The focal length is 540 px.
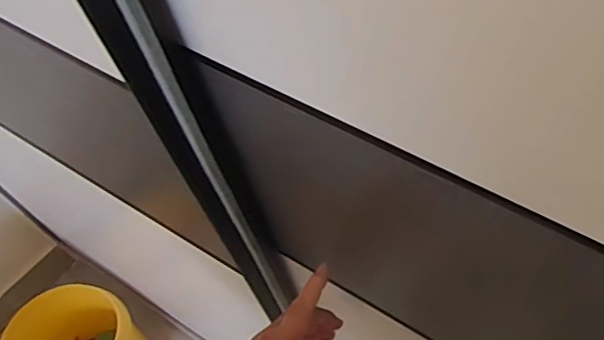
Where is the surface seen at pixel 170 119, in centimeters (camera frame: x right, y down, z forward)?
(-8.0, -3.0, 36.4)

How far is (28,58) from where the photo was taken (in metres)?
1.341

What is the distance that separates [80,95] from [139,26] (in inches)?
47.24

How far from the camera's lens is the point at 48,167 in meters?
1.535

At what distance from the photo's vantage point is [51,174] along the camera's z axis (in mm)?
1543

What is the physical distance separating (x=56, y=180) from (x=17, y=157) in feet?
0.368

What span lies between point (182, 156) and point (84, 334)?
44.12 inches

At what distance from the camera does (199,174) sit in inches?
16.20

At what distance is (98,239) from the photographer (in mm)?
1645

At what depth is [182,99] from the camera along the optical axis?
1.184ft

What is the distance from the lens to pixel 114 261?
1710 millimetres

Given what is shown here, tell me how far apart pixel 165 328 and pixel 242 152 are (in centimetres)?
114.5

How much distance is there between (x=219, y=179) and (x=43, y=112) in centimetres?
110.9

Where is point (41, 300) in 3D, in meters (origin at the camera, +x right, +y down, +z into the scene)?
(-0.544, 0.284, 1.237)

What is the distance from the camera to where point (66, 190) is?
1.580 meters

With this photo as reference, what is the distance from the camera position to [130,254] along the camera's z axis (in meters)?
1.729

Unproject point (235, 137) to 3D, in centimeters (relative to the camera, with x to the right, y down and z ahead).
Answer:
(-5.1, -2.4, 45.4)

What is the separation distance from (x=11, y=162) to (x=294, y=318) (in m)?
1.238
